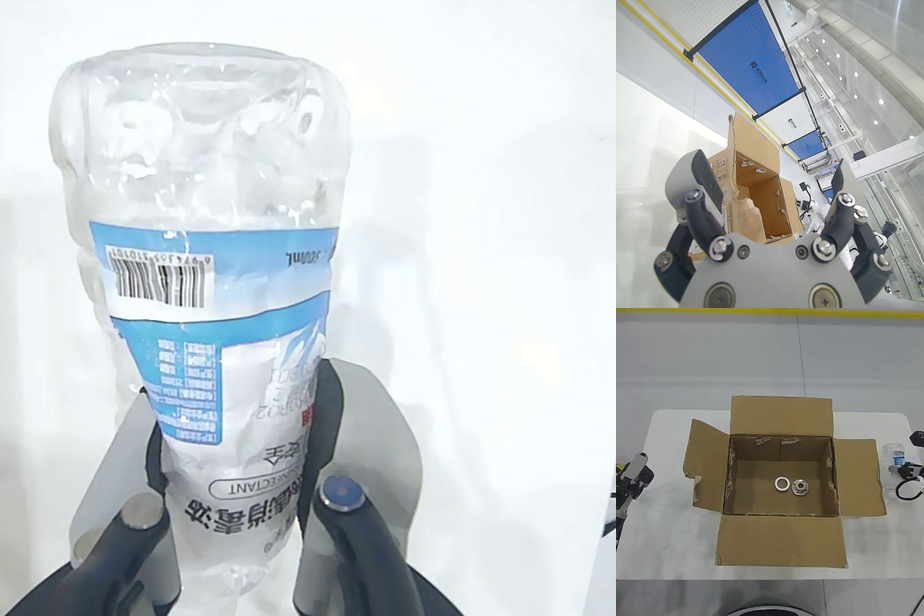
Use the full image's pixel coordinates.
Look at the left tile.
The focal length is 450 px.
Operator: Which is closer to where the photo was taken from, the spot at pixel <605, 576> or the spot at pixel <353, 209>? Reply in plain English.
Robot: The spot at pixel <353, 209> is in front.
Operator: Range to the white table at <460, 161> (centimetres)? Reply in plain English.
Robot: Its depth is about 17.0cm.
Operator: In three-dimensional space, how far apart are the white table at <460, 161> and the spot at pixel <353, 209> (centimetres)? Reply in plain English.
Robot: That's roughly 4.0cm.
Operator: Tell me the distance from the camera to the spot at pixel <428, 428>. Report lengths in centimetres. Reply in plain English.
Robot: It's roughly 17.3cm from the lens.
Operator: Between the spot at pixel <605, 576> and the spot at pixel <272, 525>, how far is it (centimetres)? Reply in plain English.
Robot: Roughly 85.8cm in a straight line.
Operator: How much is the distance from the spot at pixel <326, 580> to the spot at pixel <428, 428> (centimetres)? Reply in plain English.
Robot: My estimate is 10.9cm.
Operator: What distance separates the spot at pixel <205, 9> from the spot at pixel <517, 375> (centimetres)? Reply in plain English.
Robot: approx 17.8cm
